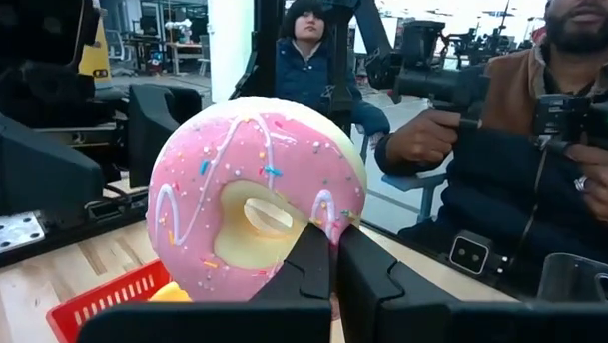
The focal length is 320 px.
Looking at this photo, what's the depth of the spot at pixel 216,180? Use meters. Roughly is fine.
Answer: 0.10 m
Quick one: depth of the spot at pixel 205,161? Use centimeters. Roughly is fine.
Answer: 10 cm
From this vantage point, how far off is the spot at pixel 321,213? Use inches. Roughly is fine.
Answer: 4 in
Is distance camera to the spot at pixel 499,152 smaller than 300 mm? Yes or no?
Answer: no
